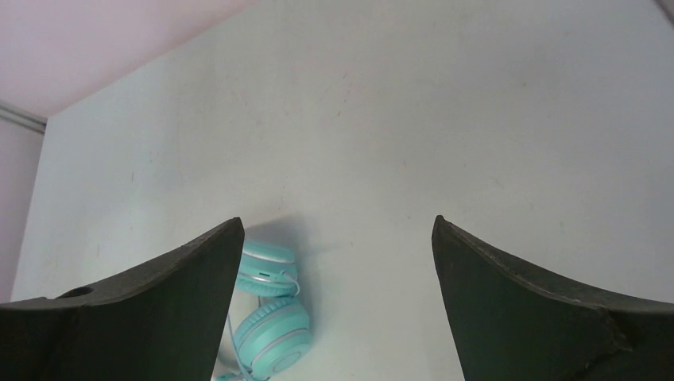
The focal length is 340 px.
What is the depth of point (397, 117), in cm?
44.0
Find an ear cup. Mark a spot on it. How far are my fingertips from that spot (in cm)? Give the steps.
Where the fingertips would meet: at (336, 229), depth ≈ 14.9 cm
Ear cup: at (273, 336), depth ≈ 34.4 cm
Forward = object depth - fingertip depth = 34.4 - 14.9 = 19.5 cm
Right of the fingertips ≈ -6.6 cm
Down from the fingertips ≈ 13.1 cm
Straight-line distance = √(forward² + right² + down²) = √(19.5² + (-6.6)² + 13.1²) = 24.4 cm
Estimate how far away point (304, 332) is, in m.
0.37
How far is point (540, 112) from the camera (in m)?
0.37
